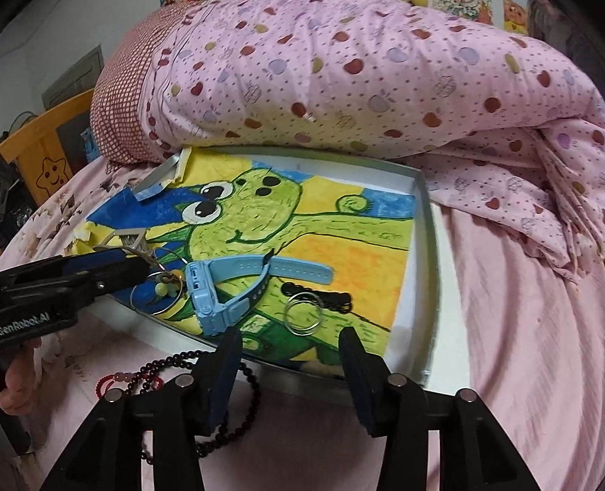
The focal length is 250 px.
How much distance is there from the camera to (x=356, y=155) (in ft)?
0.941

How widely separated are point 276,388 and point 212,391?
93 mm

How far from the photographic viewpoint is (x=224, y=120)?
10.47 inches

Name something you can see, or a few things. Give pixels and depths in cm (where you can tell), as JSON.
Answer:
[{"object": "bed", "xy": [518, 352]}, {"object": "black beaded band", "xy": [327, 297]}, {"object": "small silver ring", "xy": [304, 312]}, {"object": "pale-blue watch", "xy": [222, 295]}, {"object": "rolled pink spotted quilt", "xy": [376, 76], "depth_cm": 18.3}, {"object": "shallow white tray", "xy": [427, 238], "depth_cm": 20.5}]

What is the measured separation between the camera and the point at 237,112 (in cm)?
25.5

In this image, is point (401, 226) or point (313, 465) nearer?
point (313, 465)

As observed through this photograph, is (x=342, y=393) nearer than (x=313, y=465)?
No

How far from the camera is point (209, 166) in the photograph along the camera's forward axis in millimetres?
334

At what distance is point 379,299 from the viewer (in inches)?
7.39

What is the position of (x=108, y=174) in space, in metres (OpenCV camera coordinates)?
(-0.394, -0.159, 0.384)

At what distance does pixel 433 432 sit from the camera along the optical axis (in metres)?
0.112

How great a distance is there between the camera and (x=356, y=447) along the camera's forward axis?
0.366 ft

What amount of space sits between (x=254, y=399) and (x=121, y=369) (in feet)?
0.376

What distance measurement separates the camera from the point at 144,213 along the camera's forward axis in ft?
0.928

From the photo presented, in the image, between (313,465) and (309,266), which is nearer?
(313,465)

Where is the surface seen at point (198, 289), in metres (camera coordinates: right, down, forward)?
(-0.066, 0.027, 0.147)

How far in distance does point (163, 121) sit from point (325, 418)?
1.261ft

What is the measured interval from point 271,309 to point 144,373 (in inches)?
4.51
